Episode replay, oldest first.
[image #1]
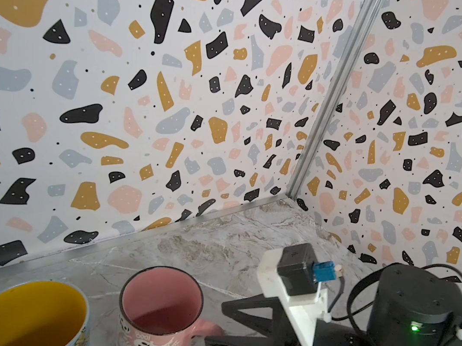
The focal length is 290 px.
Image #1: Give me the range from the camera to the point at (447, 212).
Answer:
59.1 cm.
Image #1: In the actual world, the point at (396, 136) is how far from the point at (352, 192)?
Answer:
17.7 cm.
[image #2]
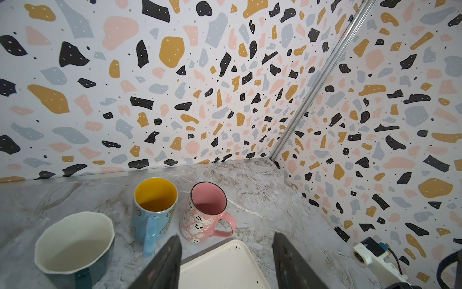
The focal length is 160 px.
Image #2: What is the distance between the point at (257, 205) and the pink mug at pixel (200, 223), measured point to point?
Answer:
28.3 cm.
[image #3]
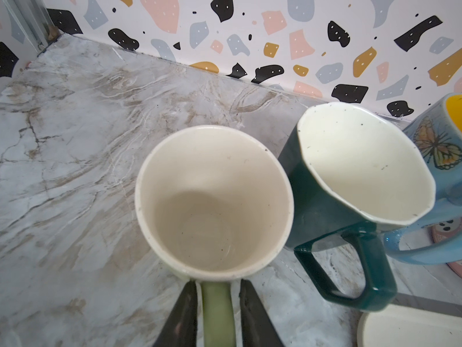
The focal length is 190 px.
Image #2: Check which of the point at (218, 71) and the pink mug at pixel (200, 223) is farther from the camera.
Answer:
The point at (218, 71).
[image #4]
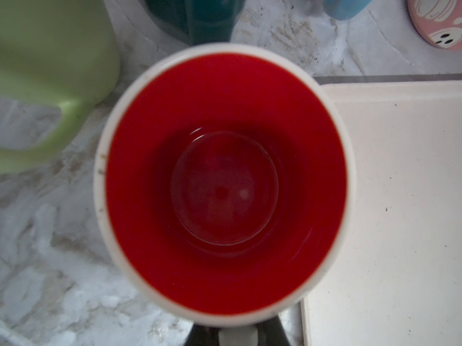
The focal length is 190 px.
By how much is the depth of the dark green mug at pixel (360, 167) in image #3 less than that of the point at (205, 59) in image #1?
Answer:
35.3 cm.
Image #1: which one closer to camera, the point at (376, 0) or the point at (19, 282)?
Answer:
The point at (19, 282).
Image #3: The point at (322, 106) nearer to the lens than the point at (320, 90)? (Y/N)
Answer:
Y.
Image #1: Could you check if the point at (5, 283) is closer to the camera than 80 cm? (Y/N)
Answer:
Y.
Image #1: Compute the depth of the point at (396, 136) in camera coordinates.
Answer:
66.8 cm.
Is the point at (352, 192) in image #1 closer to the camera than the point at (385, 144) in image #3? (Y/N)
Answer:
N.
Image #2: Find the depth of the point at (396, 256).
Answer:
56.4 cm.
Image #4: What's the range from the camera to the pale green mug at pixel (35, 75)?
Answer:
8.5 cm.
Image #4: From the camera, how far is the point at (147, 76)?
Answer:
6.5 cm.
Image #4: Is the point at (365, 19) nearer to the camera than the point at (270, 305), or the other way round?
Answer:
The point at (270, 305).
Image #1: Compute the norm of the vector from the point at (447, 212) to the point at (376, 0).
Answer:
48.9 cm.
